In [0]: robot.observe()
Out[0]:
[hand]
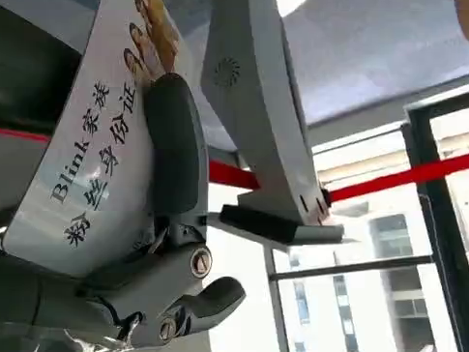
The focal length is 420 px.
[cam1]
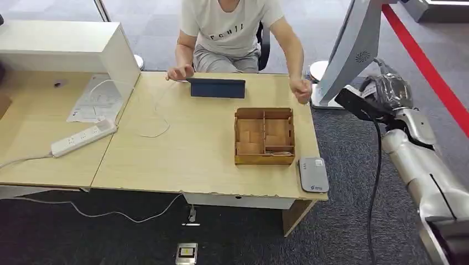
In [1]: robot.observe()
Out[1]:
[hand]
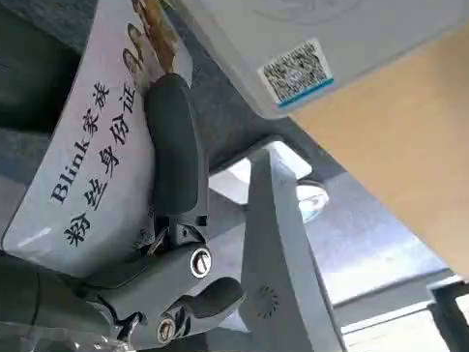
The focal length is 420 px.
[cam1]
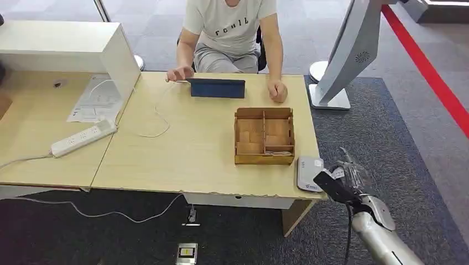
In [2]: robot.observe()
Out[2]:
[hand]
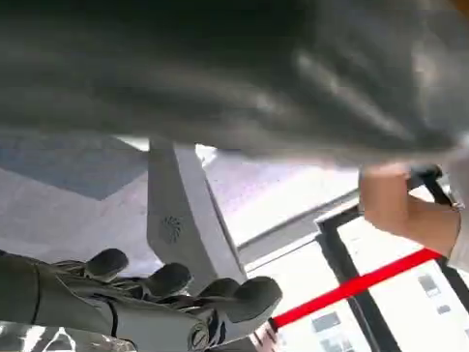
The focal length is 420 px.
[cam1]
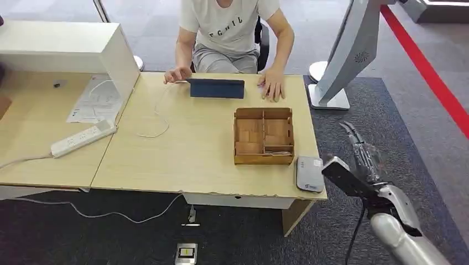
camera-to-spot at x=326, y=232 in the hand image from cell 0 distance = 1.1 m
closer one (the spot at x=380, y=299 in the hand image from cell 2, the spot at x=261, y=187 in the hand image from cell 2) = The spot at x=261, y=187 in the hand image from cell 2
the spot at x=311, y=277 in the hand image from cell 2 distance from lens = 3.6 m
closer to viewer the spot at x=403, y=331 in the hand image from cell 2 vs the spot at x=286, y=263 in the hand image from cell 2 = The spot at x=403, y=331 in the hand image from cell 2
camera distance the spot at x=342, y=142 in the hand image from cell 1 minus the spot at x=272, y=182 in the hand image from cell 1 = -1.1 m
